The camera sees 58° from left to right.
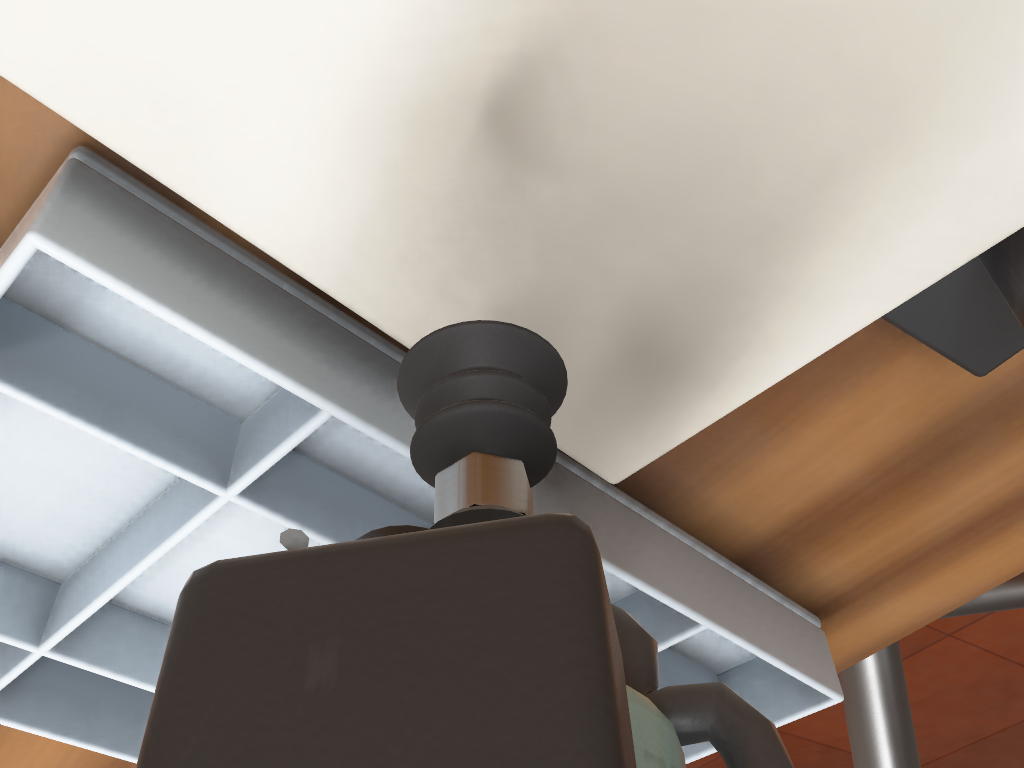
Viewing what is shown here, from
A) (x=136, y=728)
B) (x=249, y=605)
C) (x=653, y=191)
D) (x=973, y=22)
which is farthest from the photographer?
(x=136, y=728)

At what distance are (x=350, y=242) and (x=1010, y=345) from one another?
0.15 meters

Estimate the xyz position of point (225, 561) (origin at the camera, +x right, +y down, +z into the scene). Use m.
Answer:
(-0.022, 0.013, 0.069)

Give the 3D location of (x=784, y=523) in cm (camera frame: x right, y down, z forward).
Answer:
(8.0, 4.1, 27.1)

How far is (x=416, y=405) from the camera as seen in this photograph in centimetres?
13.4

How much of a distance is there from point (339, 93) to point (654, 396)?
0.09m

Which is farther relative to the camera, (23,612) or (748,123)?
(23,612)

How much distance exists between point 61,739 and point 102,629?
0.05 m

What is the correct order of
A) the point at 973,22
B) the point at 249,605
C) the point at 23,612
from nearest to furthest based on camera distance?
the point at 249,605 → the point at 973,22 → the point at 23,612

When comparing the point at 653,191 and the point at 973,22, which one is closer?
the point at 973,22

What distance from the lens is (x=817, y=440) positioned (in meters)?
0.24

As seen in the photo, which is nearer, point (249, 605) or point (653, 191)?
point (249, 605)

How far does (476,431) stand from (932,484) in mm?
188

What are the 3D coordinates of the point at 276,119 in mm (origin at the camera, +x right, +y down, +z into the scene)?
(-40, -45, 156)

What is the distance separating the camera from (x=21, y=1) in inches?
5.63

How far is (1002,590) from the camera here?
744 millimetres

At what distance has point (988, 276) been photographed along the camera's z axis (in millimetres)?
194

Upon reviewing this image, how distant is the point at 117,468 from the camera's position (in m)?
0.23

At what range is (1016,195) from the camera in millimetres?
165

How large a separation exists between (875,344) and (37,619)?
0.772 ft

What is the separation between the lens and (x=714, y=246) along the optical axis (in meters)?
0.17

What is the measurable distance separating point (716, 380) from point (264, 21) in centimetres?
11.2

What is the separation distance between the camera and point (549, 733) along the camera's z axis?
2.17 inches
